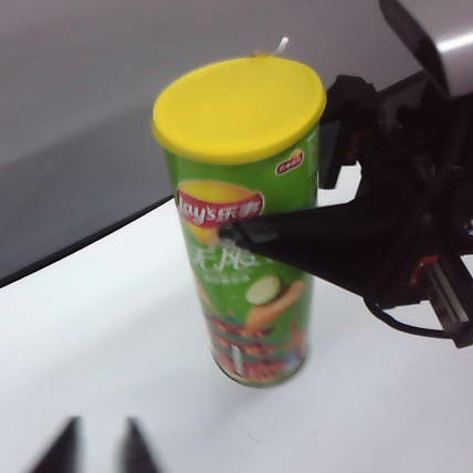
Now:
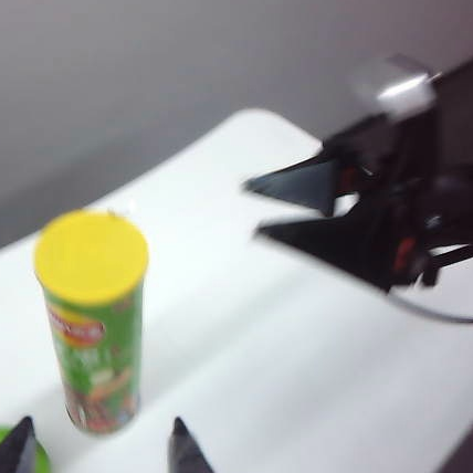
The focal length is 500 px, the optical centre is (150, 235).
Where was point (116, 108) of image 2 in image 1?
[144, 70]
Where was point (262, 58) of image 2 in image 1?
[307, 18]
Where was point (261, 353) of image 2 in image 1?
[333, 435]
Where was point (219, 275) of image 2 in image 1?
hidden
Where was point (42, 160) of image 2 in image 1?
[56, 126]
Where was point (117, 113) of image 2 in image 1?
[144, 75]
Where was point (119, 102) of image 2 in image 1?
[148, 63]
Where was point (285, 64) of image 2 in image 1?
[329, 26]
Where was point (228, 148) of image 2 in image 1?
hidden
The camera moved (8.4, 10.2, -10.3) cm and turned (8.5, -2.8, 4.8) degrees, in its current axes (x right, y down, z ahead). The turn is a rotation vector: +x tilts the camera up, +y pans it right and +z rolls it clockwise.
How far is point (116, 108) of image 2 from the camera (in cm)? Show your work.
Match in image 1: (144, 70)
Lens distortion: small
With the camera's turn undone = (144, 70) rotated by (-8.5, 2.8, -4.8) degrees = (158, 149)
Disparity in x = 158 - 116 = 42 px
Pixels from centre = 158 - 150 = 8 px
Depth = (focal length * move right - pixels from centre * move ahead) / disparity = (500 * 8.4 - 8 * (-10.3)) / 42 = (4200 - (-82.4)) / 42 = 4282.4 / 42 = 102.0 cm
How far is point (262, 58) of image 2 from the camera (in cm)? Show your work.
Match in image 1: (307, 18)
Lens distortion: small
With the camera's turn undone = (307, 18) rotated by (-8.5, 2.8, -4.8) degrees = (310, 86)
Disparity in x = 310 - 262 = 48 px
Pixels from centre = 310 - 150 = 160 px
Depth = (focal length * move right - pixels from centre * move ahead) / disparity = (500 * 8.4 - 160 * (-10.3)) / 48 = (4200 - (-1648)) / 48 = 5848 / 48 = 121.8 cm
